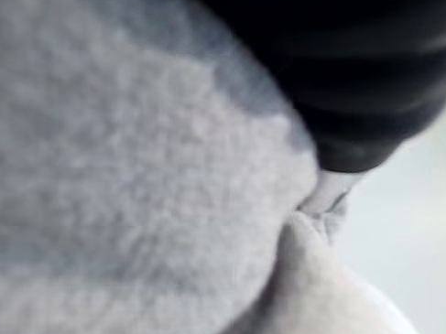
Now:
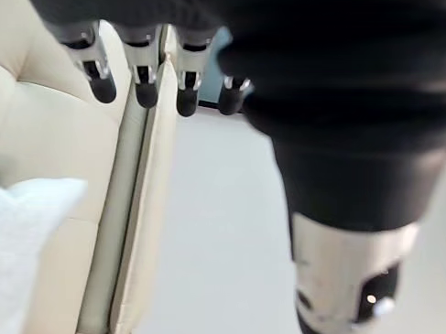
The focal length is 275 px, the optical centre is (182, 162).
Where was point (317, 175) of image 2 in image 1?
on the gripper
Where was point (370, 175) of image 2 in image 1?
on the gripper
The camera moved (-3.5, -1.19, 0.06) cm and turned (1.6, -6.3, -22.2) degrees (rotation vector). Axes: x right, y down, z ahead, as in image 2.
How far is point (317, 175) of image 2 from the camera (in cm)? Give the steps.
Match in image 1: it moves with the camera, so can't triangulate
Estimated depth ≈ 6.2 cm
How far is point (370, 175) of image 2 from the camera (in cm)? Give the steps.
Match in image 1: it moves with the camera, so can't triangulate
Estimated depth ≈ 5.6 cm
